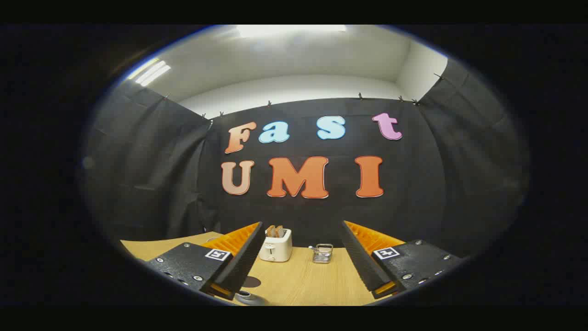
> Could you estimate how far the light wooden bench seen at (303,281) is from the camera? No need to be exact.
41 cm
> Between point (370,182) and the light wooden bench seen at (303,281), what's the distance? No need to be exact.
70 cm
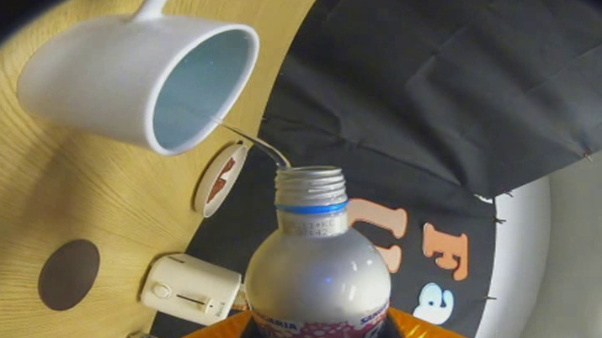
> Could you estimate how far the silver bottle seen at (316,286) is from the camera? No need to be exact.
9 cm
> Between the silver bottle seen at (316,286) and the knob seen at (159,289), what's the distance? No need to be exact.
44 cm
